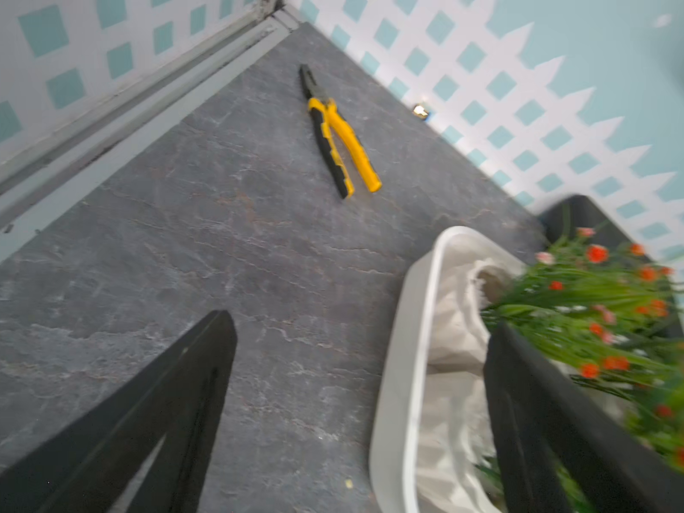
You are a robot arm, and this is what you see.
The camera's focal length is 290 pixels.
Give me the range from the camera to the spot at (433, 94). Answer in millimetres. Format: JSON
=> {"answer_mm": 455}
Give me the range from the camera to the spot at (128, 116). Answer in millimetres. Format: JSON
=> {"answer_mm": 281}
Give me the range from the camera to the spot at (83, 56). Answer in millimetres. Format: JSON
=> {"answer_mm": 226}
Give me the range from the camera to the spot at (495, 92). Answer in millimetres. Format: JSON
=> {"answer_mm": 431}
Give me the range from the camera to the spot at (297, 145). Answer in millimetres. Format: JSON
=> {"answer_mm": 405}
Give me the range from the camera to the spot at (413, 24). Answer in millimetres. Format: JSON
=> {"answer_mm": 413}
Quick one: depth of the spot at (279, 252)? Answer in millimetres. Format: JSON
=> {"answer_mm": 298}
